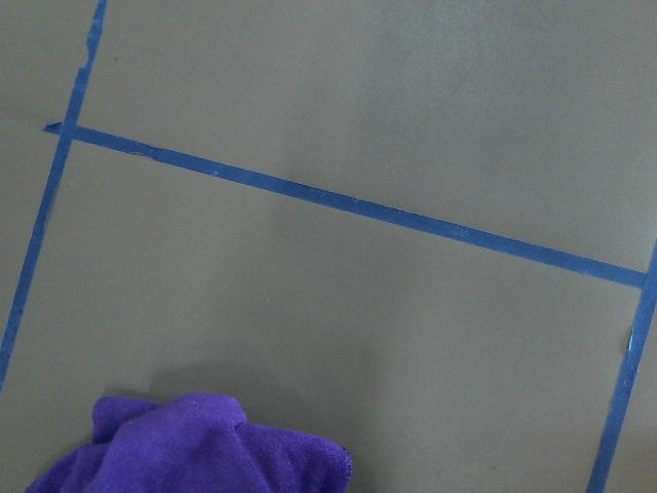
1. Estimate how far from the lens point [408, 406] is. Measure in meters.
Roughly 0.306 meters from the viewpoint.
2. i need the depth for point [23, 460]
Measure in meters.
The camera is 0.334 meters from point [23, 460].
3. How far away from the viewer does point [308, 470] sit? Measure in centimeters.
It's 29.1 centimeters away.
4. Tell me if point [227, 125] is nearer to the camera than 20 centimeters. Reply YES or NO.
NO
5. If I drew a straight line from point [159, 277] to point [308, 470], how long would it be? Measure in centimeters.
Around 16.0 centimeters, point to point.
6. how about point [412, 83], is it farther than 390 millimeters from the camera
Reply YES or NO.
NO
